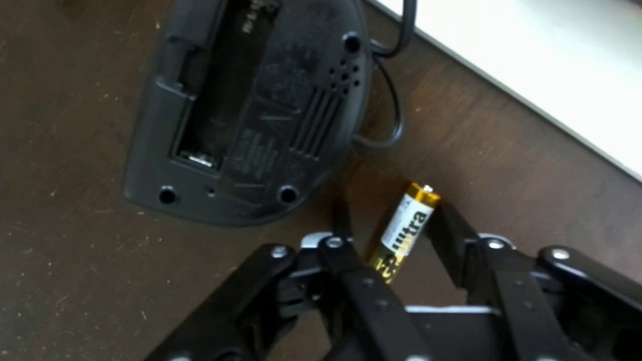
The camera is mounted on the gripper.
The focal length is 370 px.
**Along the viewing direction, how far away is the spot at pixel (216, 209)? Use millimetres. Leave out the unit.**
126

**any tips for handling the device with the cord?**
Hold it by its black plastic body and avoid pulling on the cord.

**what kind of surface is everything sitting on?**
It's a dark brown surface with some light specks and scuffs on it.

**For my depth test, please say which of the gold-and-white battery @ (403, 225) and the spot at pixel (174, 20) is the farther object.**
gold-and-white battery @ (403, 225)

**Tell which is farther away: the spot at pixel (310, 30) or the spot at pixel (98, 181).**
spot at pixel (98, 181)

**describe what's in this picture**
A black two-fingered gripper is positioned around a gold-and-white battery, next to a black corded device lying with its empty battery compartment open, with a white flat object in the top right corner.

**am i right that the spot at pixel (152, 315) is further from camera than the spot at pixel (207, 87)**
yes

